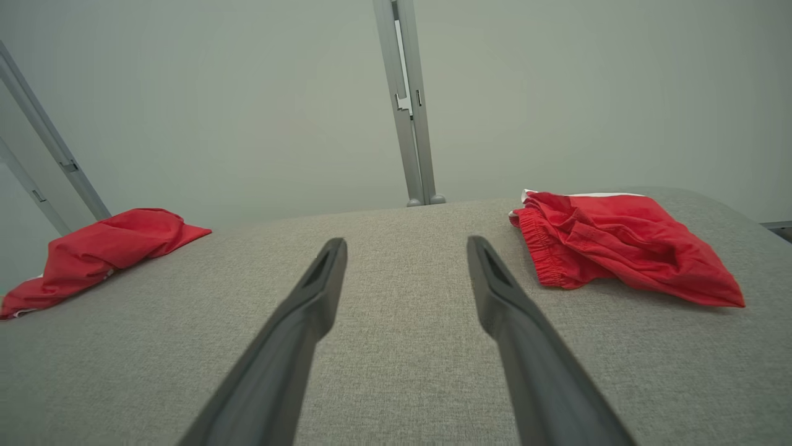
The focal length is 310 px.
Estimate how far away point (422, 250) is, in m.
0.340
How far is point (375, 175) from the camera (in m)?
0.720
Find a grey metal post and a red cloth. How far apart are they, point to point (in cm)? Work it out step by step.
Grey metal post: at (67, 166), depth: about 74.4 cm
Red cloth: at (141, 234), depth: about 43.2 cm
Difference in the image plane: about 50.4 cm
Depth difference = 74.4 - 43.2 = 31.2 cm
Distance = sqrt(difference in the image plane^2 + depth difference^2) = sqrt(50.4^2 + 31.2^2) = 59.3 cm
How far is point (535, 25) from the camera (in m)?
0.548
